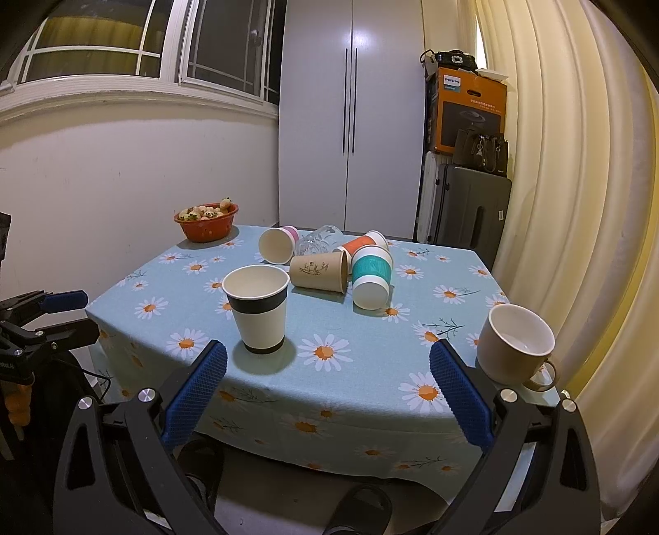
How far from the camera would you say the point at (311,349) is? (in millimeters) 304
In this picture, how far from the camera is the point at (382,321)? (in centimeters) 35.6
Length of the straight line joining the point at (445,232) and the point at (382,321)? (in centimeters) 103.1
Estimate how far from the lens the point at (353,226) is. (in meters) 1.806
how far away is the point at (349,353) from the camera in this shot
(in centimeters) 29.9
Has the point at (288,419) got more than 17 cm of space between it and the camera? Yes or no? yes
